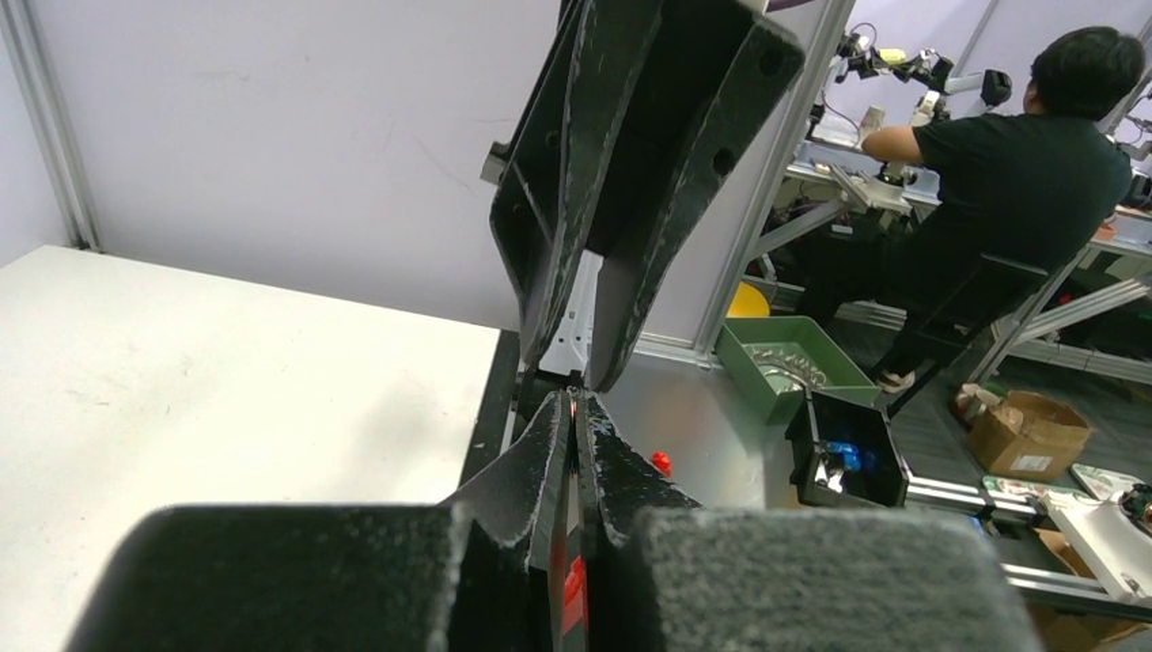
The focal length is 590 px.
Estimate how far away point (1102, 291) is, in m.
2.582
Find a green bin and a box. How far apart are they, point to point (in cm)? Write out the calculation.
Green bin: pixel (798, 332), depth ≈ 106.0 cm
Box: pixel (1030, 435), depth ≈ 219.8 cm
Offset across the image ≈ 135.9 cm
Depth offset = 219.8 − 106.0 = 113.8 cm
Total distance = √(offset across the image² + depth offset²) = √(135.9² + 113.8²) = 177.3 cm
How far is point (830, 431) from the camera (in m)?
0.857
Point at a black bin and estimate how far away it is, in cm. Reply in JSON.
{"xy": [833, 424], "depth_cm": 85.8}
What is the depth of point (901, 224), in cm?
203.4
